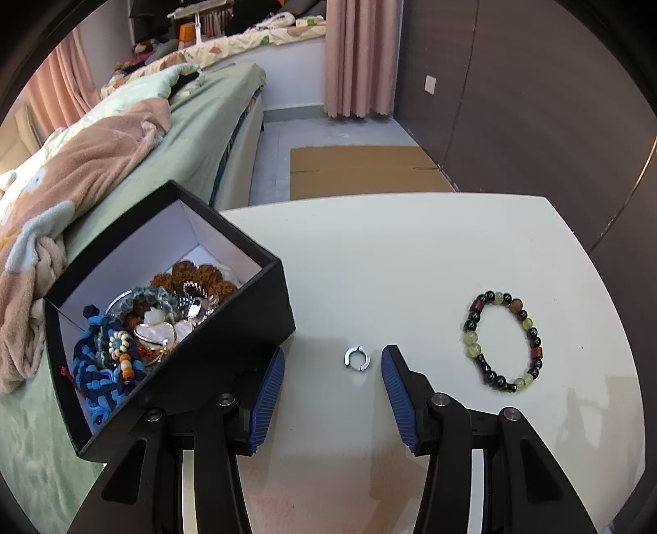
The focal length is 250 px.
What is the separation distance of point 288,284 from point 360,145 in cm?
121.7

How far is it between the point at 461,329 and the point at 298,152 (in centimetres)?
118.9

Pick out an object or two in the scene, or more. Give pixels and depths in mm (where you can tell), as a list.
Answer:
- bed [173,136]: 324 mm
- white counter [411,255]: 164 mm
- beaded bracelet [504,341]
- small silver ring [356,357]
- black box [230,329]: 84 mm

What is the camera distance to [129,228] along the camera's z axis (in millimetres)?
112

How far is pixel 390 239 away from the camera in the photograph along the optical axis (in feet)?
0.562

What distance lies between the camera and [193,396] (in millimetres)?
86

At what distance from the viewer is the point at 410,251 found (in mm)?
166

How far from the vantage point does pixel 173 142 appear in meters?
0.310

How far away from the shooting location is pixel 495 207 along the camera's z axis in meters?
0.196

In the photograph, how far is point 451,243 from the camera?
17.0cm

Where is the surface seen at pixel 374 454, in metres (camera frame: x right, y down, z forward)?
(0.021, 0.080, 0.100)

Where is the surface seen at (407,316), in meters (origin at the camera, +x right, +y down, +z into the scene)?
(0.044, 0.017, 0.140)

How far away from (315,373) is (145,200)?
5.44 inches

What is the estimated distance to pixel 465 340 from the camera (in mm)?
130

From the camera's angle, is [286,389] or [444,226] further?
[444,226]

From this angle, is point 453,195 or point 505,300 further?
point 453,195

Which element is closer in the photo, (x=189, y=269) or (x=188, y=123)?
(x=189, y=269)

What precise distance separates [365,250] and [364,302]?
0.039 metres
